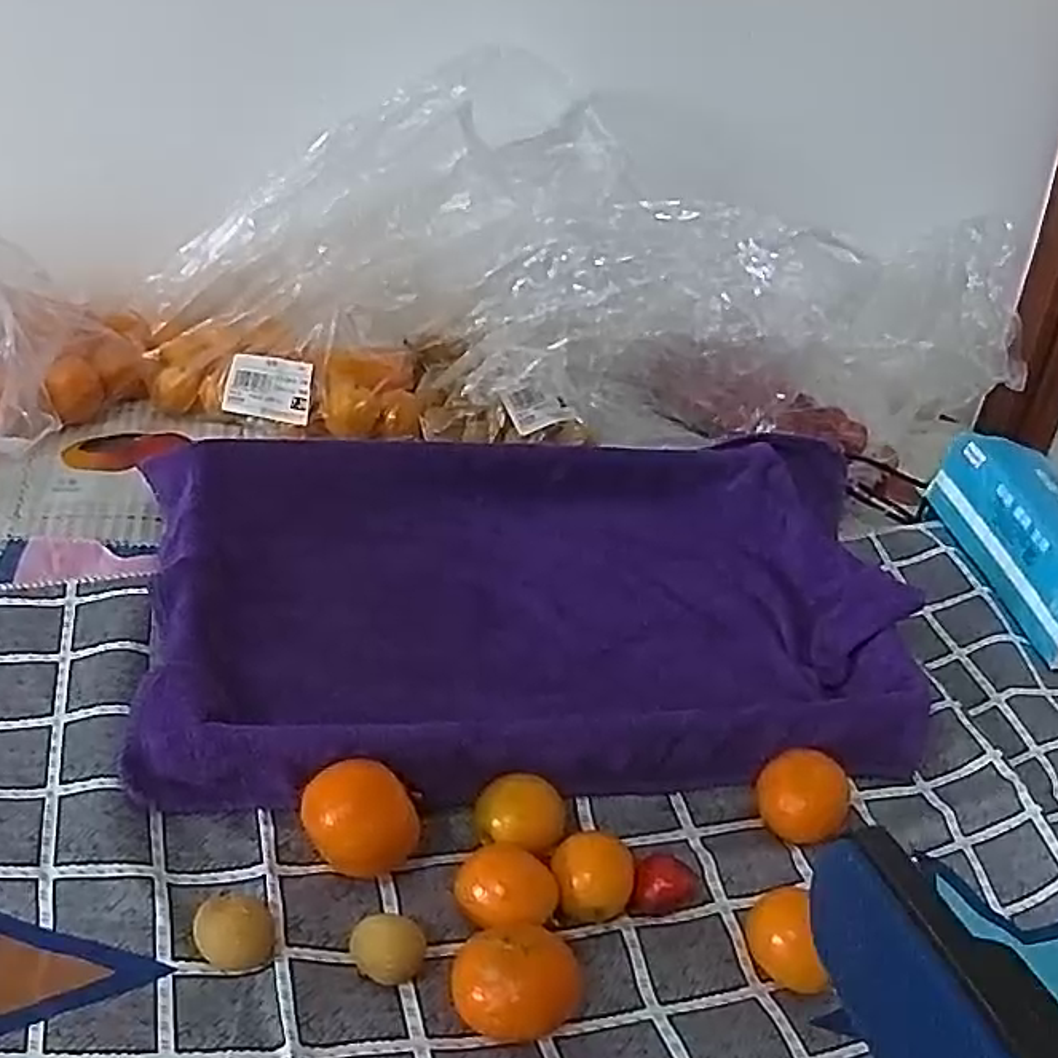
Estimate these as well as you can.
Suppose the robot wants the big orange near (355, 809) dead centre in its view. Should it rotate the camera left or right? left
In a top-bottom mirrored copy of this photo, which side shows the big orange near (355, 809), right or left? left
